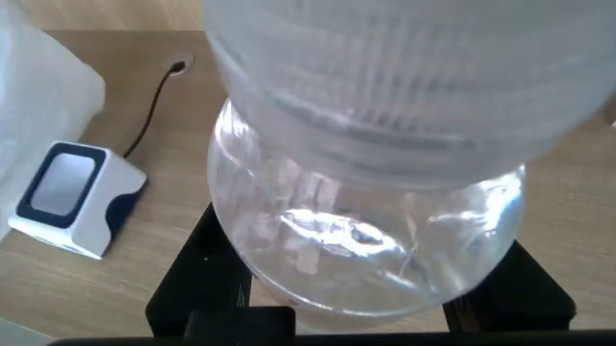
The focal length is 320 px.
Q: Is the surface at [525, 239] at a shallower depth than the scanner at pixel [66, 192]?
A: yep
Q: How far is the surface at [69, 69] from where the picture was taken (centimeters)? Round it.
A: 39cm
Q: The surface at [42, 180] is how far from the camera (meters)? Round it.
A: 0.37m
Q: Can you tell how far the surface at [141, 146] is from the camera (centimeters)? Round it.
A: 45cm
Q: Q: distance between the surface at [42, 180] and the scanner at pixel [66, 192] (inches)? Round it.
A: 2in
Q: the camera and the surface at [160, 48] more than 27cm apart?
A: yep
